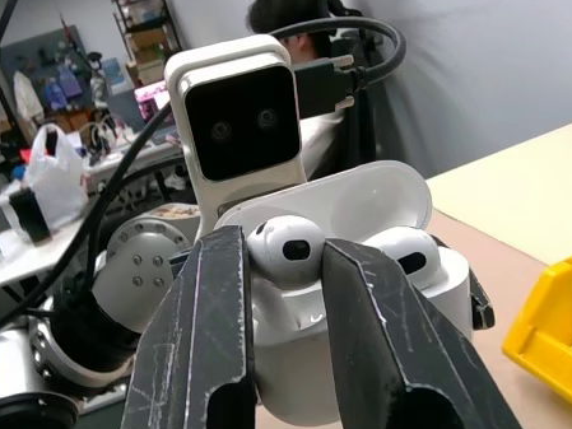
<question>Can you estimate how far pixel <207, 275> is from pixel <209, 245>, in meters?</question>
<answer>Going straight from pixel <209, 245> to pixel <207, 275> covers 0.013 m.</answer>
<question>camera-to-pixel <508, 373> minus camera-to-pixel <317, 260>, in meters?</question>
<answer>The camera's distance to pixel <508, 373> is greater than its distance to pixel <317, 260> by 0.245 m.</answer>
<question>If I drew a straight line from pixel <317, 260> to pixel <508, 373>, how long would it be, in meters?</question>
<answer>The real-world distance between pixel <317, 260> and pixel <508, 373> is approximately 0.299 m.</answer>
